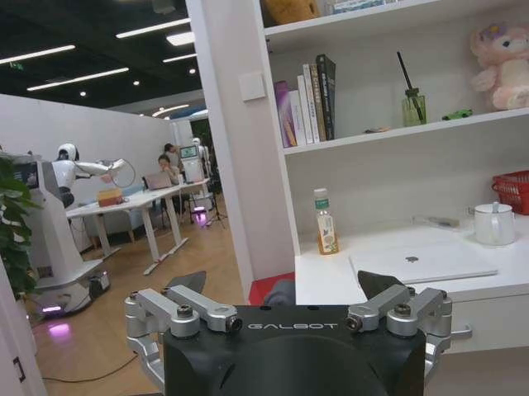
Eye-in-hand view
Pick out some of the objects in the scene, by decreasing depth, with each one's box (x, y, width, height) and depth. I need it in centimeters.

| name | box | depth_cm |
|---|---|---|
| silver laptop | [144, 172, 28, 19] | 467.0 |
| orange box | [97, 188, 27, 19] | 355.0 |
| white table | [66, 179, 143, 97] | 353.0 |
| white robot | [14, 144, 111, 171] | 254.6 |
| green potted plant | [0, 155, 39, 164] | 209.6 |
| book | [289, 90, 18, 56] | 102.1 |
| green glass bottle | [403, 88, 24, 39] | 101.5 |
| book | [274, 81, 23, 67] | 100.0 |
| pink plush toy | [471, 23, 58, 87] | 99.7 |
| book | [316, 54, 20, 86] | 98.5 |
| book | [298, 75, 16, 69] | 98.3 |
| book | [303, 64, 17, 79] | 97.7 |
| book | [310, 64, 16, 78] | 97.5 |
| green toy car | [442, 109, 31, 11] | 96.2 |
| white mug | [474, 202, 41, 44] | 84.6 |
| white table | [295, 215, 234, 138] | 68.2 |

